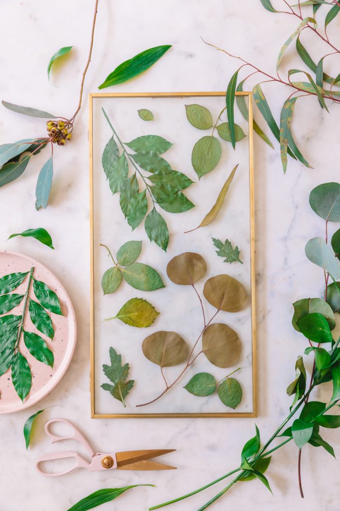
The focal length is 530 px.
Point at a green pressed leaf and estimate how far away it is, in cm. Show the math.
Position in the image: (230, 105)
Edges: (233, 147), (238, 69)
Apparent size = √((238 - 233)² + (147 - 69)²) = 78 px
True size ≈ 9.1 cm
Distance = focal length × true size / apparent size = 530 × 9.1 / 78 = 61.8 cm
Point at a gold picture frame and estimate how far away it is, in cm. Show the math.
Position in the image: (251, 263)
Edges: (178, 416), (180, 94)
Apparent size = √((180 - 178)² + (416 - 94)²) = 322 px
True size ≈ 40.0 cm
Distance = focal length × true size / apparent size = 530 × 40.0 / 322 = 65.8 cm
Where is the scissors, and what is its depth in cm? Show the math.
Position in the image: (100, 457)
Edges: (39, 458), (175, 466)
Apparent size = √((175 - 39)² + (466 - 458)²) = 136 px
True size ≈ 16.9 cm
Distance = focal length × true size / apparent size = 530 × 16.9 / 136 = 65.9 cm
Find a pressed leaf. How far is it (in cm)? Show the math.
Position in the image: (134, 65)
Edges: (98, 88), (170, 44)
Apparent size = √((170 - 98)² + (88 - 44)²) = 84 px
True size ≈ 10.4 cm
Distance = focal length × true size / apparent size = 530 × 10.4 / 84 = 65.6 cm
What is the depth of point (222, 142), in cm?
66.0
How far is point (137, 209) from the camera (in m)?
0.659
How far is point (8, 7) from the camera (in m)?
0.673
